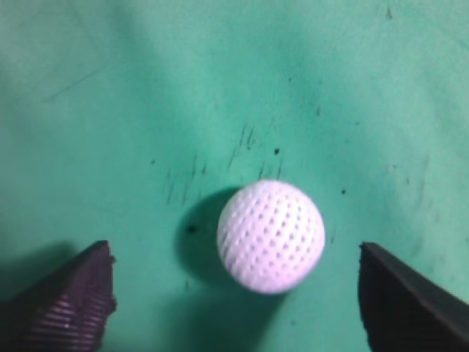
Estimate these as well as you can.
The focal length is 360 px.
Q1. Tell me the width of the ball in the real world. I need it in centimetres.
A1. 4.3

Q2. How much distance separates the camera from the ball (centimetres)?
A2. 13.3

